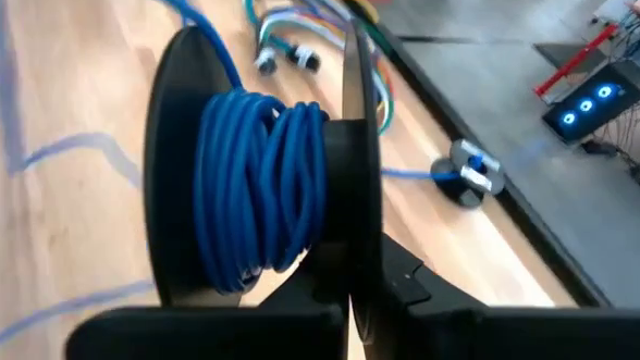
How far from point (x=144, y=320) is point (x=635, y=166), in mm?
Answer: roughly 3297mm
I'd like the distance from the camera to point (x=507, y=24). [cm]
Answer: roughly 318cm
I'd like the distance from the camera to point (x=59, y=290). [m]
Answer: roughly 0.20m
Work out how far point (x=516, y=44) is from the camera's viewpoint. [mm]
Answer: roughly 2990mm
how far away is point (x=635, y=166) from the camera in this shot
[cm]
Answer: roughly 245cm
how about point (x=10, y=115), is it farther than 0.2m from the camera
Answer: yep
